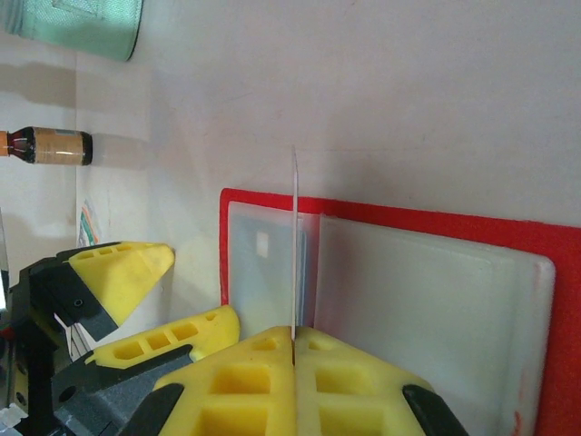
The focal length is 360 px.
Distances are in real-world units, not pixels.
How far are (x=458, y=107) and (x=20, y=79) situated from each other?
2.081 ft

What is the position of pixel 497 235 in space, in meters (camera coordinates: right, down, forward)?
(0.054, 0.005, 0.091)

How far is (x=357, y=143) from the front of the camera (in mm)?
126

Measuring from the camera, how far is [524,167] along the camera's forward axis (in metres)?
0.087

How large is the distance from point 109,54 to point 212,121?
0.573ft

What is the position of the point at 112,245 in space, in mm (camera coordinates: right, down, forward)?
(-123, 19, 246)

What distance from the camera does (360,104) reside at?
4.90 inches

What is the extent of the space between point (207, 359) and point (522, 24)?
10.7cm

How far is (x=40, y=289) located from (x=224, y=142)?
0.464 feet

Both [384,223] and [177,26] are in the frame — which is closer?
[384,223]

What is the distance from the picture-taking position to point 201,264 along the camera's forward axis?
0.223m

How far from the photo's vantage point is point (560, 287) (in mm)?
81

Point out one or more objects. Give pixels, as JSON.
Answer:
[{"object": "card", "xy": [294, 237]}]

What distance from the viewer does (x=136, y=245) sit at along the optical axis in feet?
0.812

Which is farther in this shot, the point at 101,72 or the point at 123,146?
the point at 101,72

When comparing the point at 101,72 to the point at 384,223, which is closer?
the point at 384,223

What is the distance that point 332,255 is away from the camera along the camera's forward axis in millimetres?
134

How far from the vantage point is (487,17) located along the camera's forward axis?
9.2 centimetres
